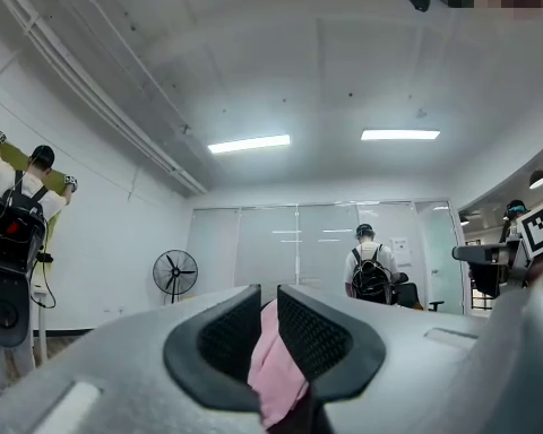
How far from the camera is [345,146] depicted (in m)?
3.41

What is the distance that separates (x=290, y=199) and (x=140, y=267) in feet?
9.80

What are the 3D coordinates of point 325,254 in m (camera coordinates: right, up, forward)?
(0.916, -0.656, 2.845)

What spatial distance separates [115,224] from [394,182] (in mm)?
5051

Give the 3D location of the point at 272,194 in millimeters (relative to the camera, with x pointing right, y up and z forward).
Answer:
(11, 444, 3410)

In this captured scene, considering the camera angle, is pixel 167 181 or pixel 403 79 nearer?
pixel 403 79

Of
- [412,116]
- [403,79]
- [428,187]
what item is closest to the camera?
[403,79]

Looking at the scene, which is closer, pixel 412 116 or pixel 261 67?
pixel 261 67

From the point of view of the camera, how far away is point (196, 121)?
9.597ft

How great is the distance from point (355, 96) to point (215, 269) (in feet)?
13.01

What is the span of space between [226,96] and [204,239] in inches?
107.17

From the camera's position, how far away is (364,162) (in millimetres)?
3300

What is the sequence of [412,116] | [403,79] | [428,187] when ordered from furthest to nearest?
[428,187] > [412,116] > [403,79]

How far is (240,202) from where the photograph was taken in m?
3.47

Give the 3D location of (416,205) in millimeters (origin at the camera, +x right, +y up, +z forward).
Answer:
(2880, 186, 2800)

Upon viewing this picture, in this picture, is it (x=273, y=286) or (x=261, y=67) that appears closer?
(x=261, y=67)

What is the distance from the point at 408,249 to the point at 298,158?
9.331ft

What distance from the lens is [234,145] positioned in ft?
7.58

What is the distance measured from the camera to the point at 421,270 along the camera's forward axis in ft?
7.96

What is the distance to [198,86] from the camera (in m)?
2.22

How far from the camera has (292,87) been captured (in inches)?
89.34

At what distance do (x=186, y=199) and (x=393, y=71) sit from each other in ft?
15.45

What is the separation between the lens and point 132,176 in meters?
2.35
